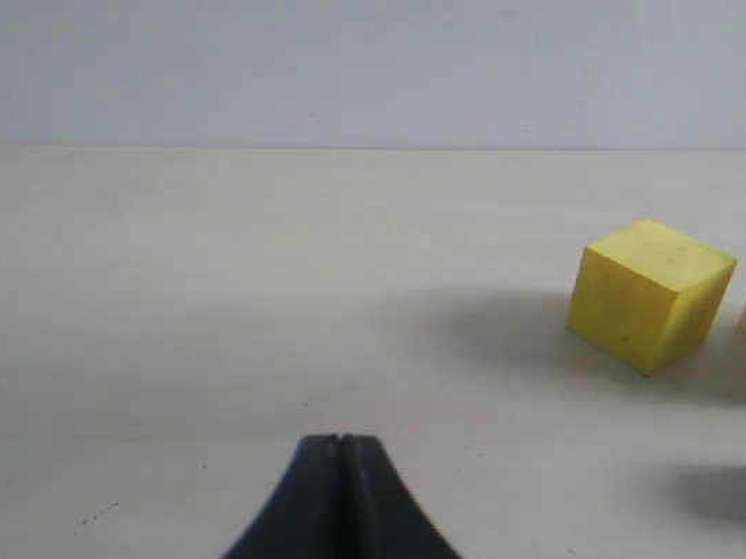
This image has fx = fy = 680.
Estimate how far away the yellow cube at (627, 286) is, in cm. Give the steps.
Physical size: about 8.4 cm
Endpoints: (582, 265), (710, 326)
Size in the image = sqrt((710 - 582)^2 + (326 - 265)^2) = 142 px
Distance from the camera = focal length * physical size / size in the image = 680 * 8.4 / 142 = 40.2 cm
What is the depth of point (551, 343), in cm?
42.3
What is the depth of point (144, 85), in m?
0.633
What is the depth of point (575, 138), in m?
0.661
